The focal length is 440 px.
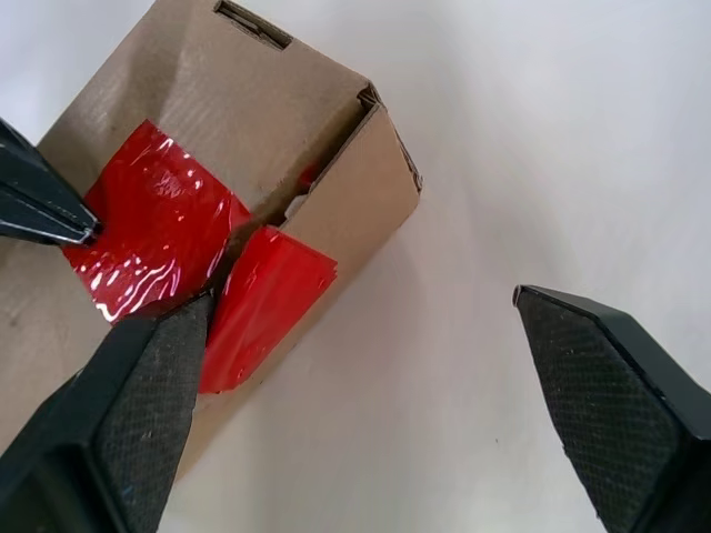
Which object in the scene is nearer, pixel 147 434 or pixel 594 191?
pixel 147 434

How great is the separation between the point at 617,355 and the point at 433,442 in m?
0.070

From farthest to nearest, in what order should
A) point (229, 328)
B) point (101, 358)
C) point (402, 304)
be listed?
point (402, 304), point (229, 328), point (101, 358)

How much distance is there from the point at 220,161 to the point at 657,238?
11.9cm

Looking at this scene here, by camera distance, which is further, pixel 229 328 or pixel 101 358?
pixel 229 328

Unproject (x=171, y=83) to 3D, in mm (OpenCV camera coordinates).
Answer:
(-50, -50, 121)

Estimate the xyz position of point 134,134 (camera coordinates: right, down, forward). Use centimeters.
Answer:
(-6.0, -3.6, 12.2)

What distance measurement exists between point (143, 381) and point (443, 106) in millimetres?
132

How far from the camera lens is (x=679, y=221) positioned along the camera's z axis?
0.120 metres

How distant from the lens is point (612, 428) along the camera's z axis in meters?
0.069

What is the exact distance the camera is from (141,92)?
12.5cm

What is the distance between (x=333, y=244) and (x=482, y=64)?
0.089 metres

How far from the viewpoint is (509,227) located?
13.5cm

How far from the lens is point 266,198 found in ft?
0.332

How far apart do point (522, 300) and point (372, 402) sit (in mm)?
58

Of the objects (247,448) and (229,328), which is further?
(247,448)

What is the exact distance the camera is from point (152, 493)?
0.069 metres

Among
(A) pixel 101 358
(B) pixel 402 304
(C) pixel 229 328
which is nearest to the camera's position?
(A) pixel 101 358

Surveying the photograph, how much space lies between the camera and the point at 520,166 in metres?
0.139

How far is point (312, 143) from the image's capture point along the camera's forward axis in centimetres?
10.0

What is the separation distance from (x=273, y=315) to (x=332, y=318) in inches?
1.41

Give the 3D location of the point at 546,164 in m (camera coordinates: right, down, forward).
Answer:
(0.061, -0.031, 0.137)

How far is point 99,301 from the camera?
0.368 ft
